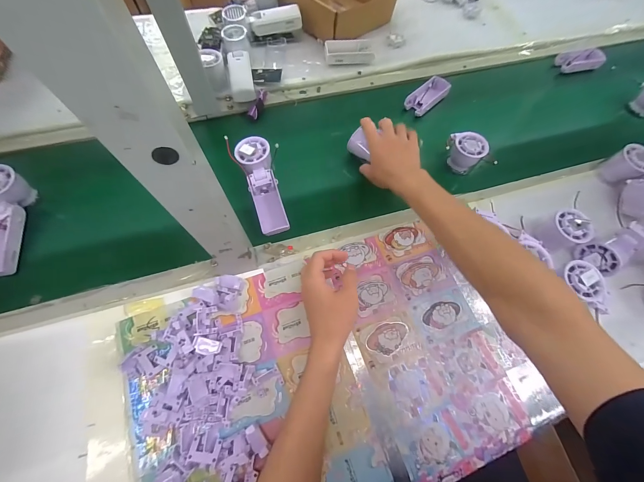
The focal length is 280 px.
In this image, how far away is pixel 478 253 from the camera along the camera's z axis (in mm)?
302

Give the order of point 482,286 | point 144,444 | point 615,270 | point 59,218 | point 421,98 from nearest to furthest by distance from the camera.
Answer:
point 482,286, point 144,444, point 615,270, point 59,218, point 421,98

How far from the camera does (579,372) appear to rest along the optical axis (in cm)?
21.6

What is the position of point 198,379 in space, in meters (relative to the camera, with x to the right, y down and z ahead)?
(-0.149, 0.168, 0.334)

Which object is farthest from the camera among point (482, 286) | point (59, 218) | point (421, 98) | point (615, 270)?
point (421, 98)

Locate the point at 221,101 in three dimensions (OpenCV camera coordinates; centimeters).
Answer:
(-20.2, -28.0, 55.3)

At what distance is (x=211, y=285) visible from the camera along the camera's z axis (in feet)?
1.231

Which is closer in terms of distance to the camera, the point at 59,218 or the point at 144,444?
the point at 144,444

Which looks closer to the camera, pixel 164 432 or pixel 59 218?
pixel 164 432

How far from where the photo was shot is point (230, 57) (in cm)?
53.8

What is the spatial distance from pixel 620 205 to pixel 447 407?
0.483 metres

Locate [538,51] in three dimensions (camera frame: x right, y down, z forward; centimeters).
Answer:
(52.3, -45.8, 66.5)

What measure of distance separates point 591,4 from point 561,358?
1162 mm

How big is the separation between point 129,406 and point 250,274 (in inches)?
8.50

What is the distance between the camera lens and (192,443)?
32.9cm

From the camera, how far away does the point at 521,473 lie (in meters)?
0.518

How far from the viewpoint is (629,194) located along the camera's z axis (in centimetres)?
47.9

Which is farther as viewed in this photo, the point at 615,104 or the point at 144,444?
the point at 615,104

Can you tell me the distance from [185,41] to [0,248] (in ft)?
1.357

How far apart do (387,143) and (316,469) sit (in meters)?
0.446

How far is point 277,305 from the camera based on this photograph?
1.316 ft

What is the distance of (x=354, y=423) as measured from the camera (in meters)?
0.354

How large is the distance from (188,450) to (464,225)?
417 mm
